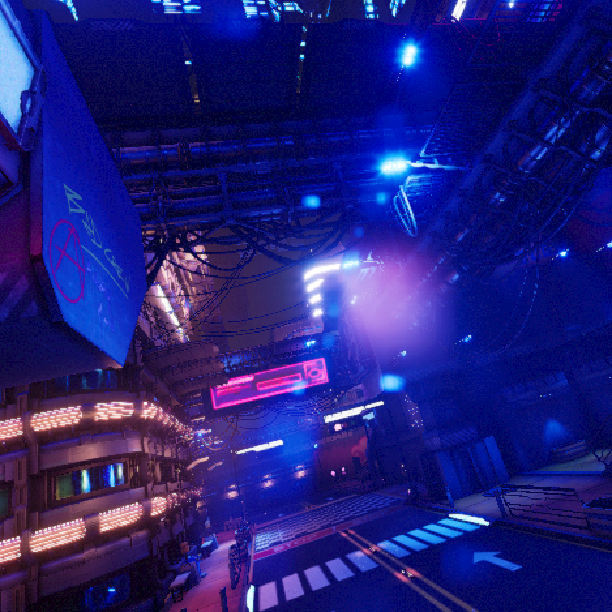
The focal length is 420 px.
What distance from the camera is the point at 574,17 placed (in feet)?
29.3

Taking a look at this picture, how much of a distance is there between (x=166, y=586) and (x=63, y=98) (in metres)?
24.2

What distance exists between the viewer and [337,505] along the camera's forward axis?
40.5 meters

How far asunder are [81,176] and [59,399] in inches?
606

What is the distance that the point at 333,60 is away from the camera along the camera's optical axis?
16.7m

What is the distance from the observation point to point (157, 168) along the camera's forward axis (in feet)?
58.3

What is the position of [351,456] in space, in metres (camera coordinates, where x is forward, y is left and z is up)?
(66.29, -7.49, -23.09)

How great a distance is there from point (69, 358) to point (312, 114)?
15008 millimetres

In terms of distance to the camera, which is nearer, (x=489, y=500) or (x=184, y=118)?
(x=184, y=118)

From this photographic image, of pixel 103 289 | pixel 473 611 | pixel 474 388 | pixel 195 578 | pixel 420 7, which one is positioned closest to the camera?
pixel 103 289

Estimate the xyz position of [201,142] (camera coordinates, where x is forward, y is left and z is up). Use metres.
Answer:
(18.33, 4.47, 7.19)

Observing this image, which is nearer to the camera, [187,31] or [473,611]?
[473,611]

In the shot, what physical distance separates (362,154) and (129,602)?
22523mm

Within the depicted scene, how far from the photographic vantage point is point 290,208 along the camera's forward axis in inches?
674

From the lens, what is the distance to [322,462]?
6565 centimetres

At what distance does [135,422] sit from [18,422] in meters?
4.99

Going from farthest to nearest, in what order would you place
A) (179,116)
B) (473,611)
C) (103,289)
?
(179,116), (473,611), (103,289)

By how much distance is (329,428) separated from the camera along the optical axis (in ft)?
101

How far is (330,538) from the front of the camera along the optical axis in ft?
86.2

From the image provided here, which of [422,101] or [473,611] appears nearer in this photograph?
[473,611]

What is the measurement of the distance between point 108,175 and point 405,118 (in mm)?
14527

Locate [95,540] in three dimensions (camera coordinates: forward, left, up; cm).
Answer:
(1989, 897, -1010)

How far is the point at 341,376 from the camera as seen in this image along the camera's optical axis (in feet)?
157
